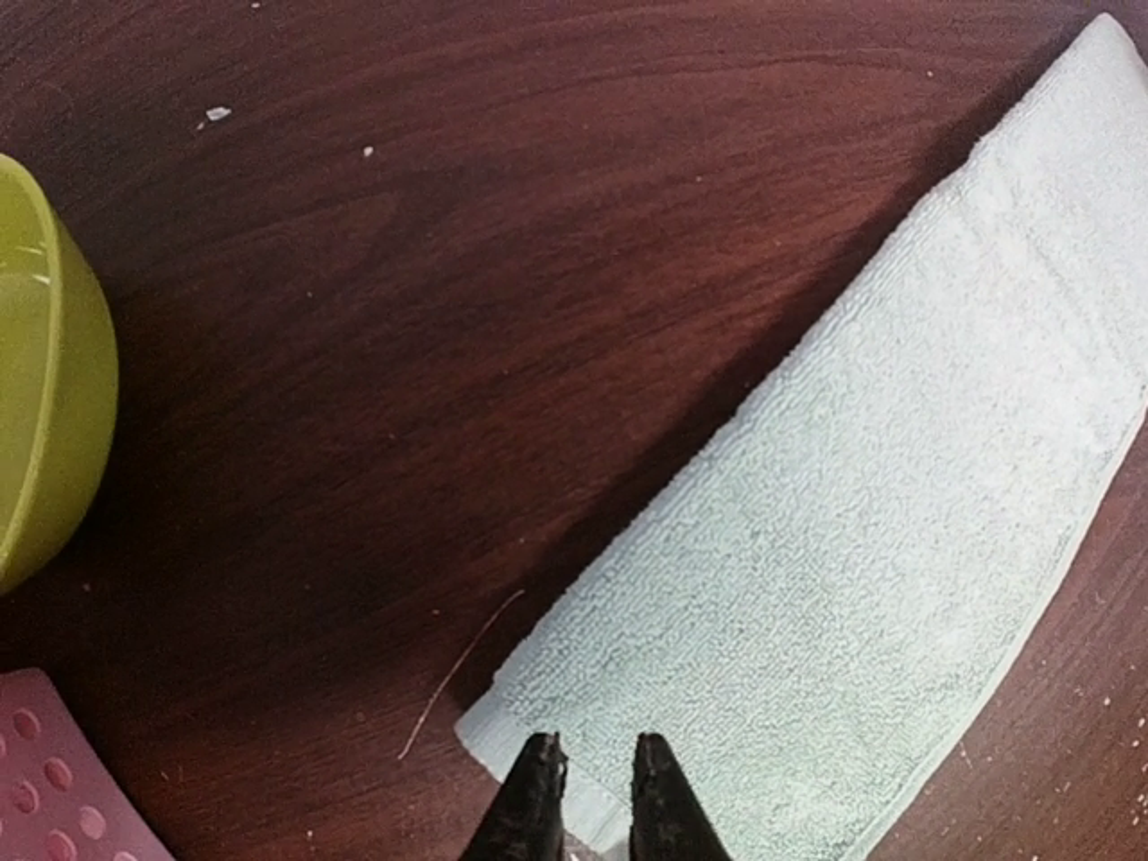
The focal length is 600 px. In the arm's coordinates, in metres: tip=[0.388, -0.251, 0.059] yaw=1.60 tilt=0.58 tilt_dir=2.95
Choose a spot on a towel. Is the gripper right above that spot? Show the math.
Towel: at (815, 608)
Going straight down, the gripper lands at: (570, 700)
Gap right in the image: about 0.064 m
Gap up in the image: about 0.019 m
Image right, in the arm's axes = (cos(yaw), sin(yaw)) = (cos(1.60), sin(1.60)) = (-0.029, 1.000)
Image up, in the arm's axes = (-sin(yaw), cos(yaw)) = (-1.000, -0.029)
Move = gap right * image right + gap up * image up = 0.064 * (-0.029, 1.000) + 0.019 * (-1.000, -0.029) = (-0.021, 0.063) m
Target = tip + move = (0.388, -0.251) + (-0.021, 0.063) = (0.367, -0.188) m
Length of the move = sqrt((-0.021)^2 + 0.063^2) = 0.066 m
Lined up (within 0.02 m)? 0.066 >= 0.02, so no
